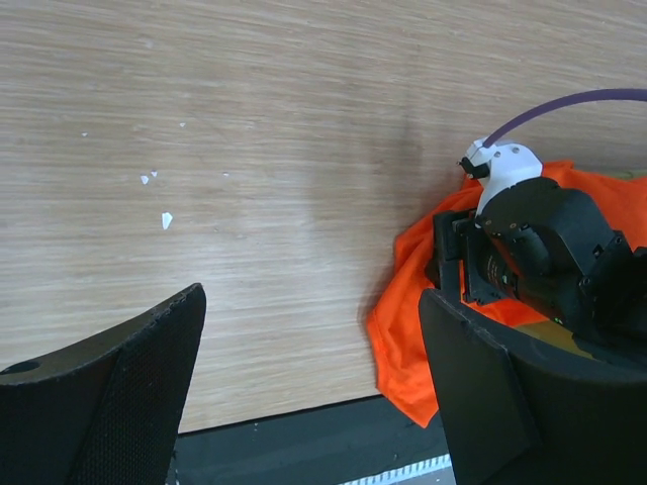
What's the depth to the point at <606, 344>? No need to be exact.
about 25 cm
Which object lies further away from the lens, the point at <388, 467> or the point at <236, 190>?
the point at <388, 467>
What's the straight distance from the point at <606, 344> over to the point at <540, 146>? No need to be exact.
about 36 cm
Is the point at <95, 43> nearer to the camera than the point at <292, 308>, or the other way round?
the point at <95, 43>
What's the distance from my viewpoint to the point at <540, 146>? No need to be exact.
about 53 cm
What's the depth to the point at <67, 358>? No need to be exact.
about 8 cm
